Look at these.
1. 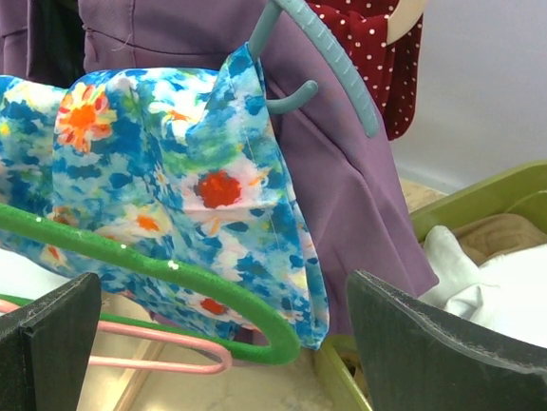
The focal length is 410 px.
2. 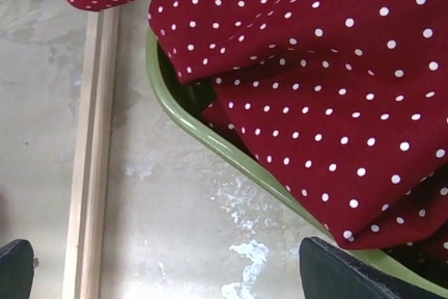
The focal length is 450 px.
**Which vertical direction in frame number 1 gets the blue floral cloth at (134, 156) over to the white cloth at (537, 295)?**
Down

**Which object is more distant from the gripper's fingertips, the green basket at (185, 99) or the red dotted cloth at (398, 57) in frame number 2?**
The green basket

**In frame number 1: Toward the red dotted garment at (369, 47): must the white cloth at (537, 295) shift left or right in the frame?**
Left

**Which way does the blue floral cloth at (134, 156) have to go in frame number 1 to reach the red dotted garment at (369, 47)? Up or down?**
Up

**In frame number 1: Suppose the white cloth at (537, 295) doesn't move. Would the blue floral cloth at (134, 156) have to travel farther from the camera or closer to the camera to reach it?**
Farther

